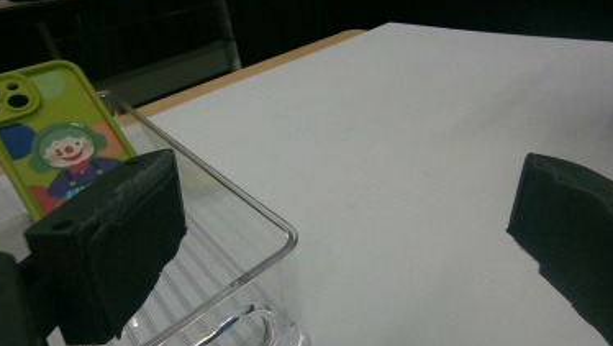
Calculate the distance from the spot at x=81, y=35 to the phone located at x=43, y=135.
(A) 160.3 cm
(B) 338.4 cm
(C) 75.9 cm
(A) 160.3 cm
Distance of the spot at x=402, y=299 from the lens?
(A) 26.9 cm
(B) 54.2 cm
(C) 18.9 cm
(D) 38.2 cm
(C) 18.9 cm
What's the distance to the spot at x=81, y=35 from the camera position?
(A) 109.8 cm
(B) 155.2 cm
(B) 155.2 cm
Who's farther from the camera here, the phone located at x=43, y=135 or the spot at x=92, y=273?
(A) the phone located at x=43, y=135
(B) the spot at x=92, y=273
(A) the phone located at x=43, y=135
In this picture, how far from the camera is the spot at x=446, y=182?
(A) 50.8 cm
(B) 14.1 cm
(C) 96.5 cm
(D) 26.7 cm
(D) 26.7 cm
